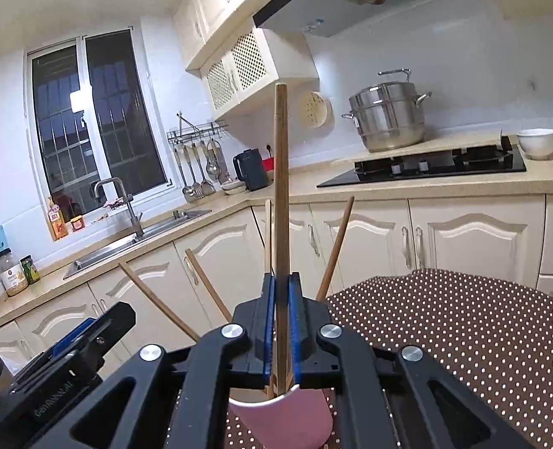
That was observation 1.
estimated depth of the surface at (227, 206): 4.2 feet
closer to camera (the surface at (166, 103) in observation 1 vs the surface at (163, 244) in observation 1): the surface at (163, 244) in observation 1
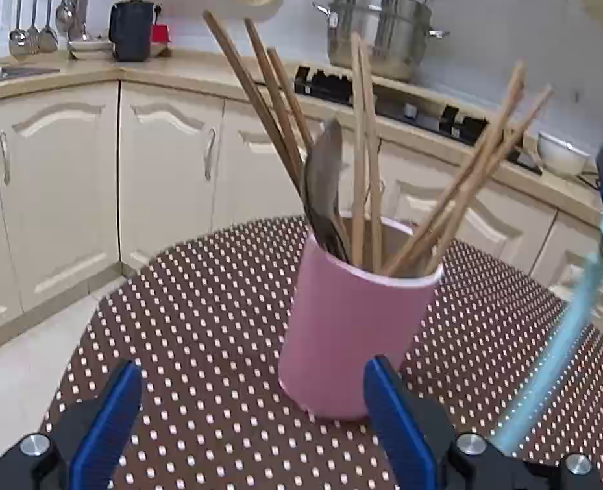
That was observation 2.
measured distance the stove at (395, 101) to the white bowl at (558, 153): 1.4 feet
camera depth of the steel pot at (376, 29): 3.0 feet
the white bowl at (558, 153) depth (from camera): 2.7 feet
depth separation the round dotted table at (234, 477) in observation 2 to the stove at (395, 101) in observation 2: 2.4 feet
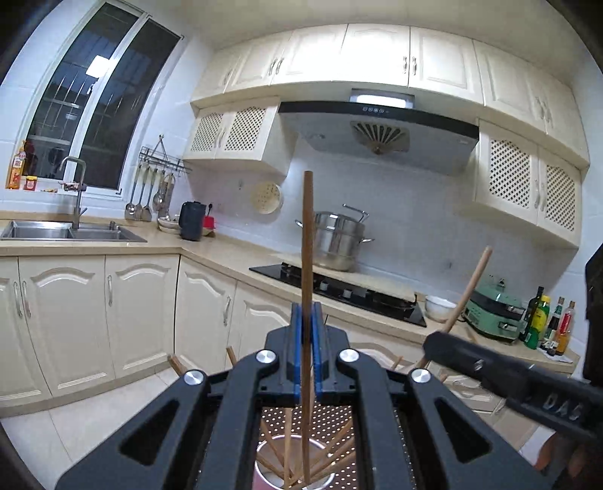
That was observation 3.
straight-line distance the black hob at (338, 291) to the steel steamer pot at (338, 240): 0.7 feet
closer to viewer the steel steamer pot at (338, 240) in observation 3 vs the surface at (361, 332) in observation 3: the surface at (361, 332) in observation 3
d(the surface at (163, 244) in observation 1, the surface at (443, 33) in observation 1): 5.0 feet
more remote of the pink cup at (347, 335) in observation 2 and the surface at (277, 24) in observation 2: the surface at (277, 24) in observation 2
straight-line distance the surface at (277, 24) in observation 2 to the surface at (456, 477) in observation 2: 4.9 feet
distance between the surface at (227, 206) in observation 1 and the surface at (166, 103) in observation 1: 3.2 feet
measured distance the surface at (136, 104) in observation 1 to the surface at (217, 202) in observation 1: 3.1 feet
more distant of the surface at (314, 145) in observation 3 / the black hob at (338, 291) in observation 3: the surface at (314, 145) in observation 3
